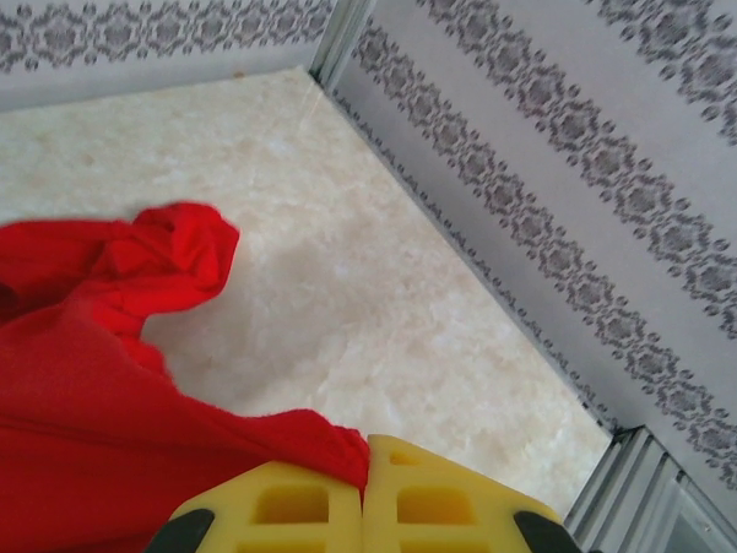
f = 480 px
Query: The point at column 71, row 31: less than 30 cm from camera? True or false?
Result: False.
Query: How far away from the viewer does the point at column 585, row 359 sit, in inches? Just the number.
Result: 27.2
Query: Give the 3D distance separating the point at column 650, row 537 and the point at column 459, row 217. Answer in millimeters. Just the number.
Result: 482
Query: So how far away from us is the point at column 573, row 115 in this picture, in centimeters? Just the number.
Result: 58.0
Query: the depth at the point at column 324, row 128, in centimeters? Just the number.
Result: 70.3
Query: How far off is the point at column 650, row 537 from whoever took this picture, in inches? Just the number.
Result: 22.5
